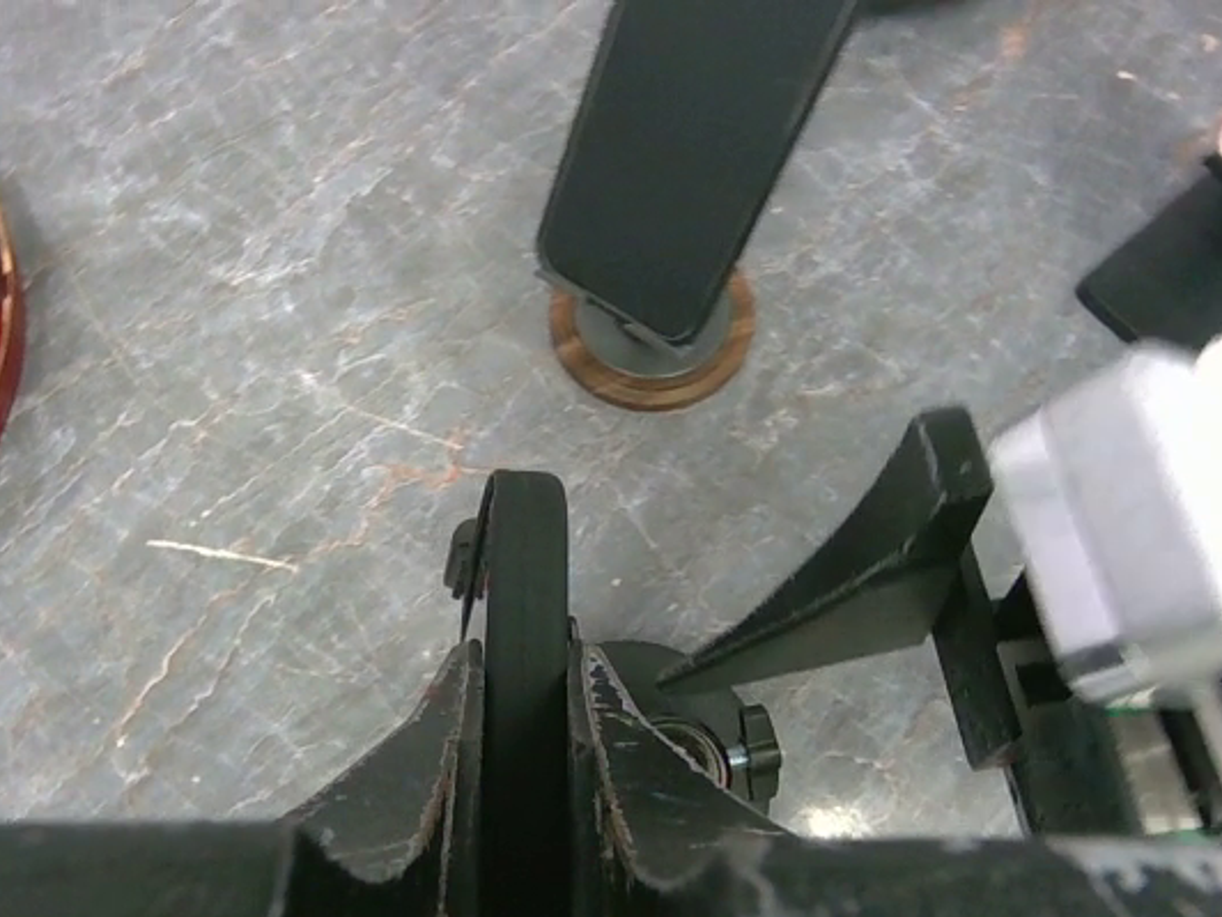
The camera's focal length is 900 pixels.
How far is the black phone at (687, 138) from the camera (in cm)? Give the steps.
Real size ~ 7.3 cm
Edge pixels: (586, 89), (774, 180)
Apparent size = sqrt((774 - 586)**2 + (180 - 89)**2) = 209 px
Distance = focal length * real size / apparent size = 900 * 7.3 / 209 = 31.4 cm
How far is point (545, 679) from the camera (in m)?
0.126
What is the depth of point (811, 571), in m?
0.217
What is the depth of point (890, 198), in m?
0.428
